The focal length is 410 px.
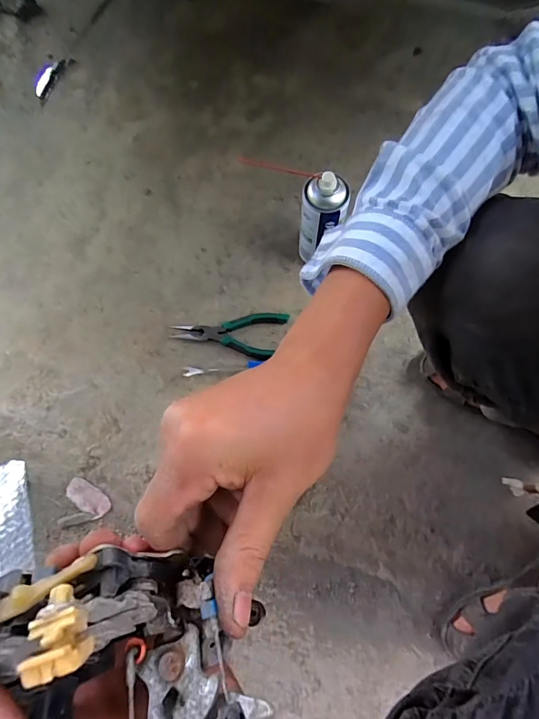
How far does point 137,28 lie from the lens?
843 mm

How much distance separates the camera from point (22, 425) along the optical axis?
25.60 inches

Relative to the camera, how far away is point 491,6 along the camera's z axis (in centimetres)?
48.3

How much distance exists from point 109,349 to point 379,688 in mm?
632

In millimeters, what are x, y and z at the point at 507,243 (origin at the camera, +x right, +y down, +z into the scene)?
(137, -67, 236)

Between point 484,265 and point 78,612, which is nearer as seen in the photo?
point 78,612

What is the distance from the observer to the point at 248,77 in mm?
785

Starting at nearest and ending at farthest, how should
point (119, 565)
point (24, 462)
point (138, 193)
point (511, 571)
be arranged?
1. point (119, 565)
2. point (511, 571)
3. point (24, 462)
4. point (138, 193)

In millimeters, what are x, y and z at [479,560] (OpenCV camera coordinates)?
(300, 288, 586)

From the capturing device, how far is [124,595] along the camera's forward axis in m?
0.164

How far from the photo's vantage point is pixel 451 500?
614mm

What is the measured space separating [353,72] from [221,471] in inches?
34.90

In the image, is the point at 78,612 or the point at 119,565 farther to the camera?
the point at 119,565

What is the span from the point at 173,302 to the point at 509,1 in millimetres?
591

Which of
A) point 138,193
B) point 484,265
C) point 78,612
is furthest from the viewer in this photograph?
point 138,193

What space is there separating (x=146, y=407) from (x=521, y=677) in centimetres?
54.7

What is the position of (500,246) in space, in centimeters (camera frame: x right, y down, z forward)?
(13.4, -6.6, 23.7)

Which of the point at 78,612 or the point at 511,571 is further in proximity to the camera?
the point at 511,571

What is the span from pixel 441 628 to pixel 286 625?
0.734ft

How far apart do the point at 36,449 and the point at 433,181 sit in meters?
0.663

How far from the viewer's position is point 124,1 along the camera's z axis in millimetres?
835

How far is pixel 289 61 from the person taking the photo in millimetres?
766

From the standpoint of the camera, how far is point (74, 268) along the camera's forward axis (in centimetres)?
71.6
